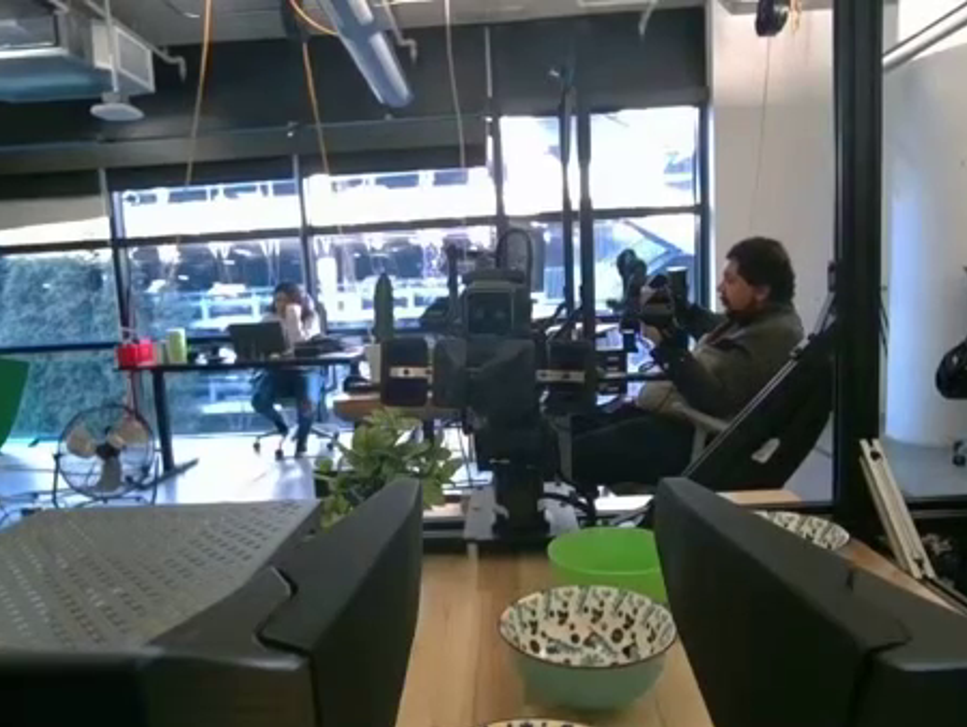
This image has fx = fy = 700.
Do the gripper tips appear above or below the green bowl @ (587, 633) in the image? above
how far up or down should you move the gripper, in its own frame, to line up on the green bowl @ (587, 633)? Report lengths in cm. down by 28.9
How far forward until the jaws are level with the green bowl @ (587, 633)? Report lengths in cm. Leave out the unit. 33.0
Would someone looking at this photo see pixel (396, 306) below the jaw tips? no
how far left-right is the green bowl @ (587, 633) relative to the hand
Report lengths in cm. right by 6.9
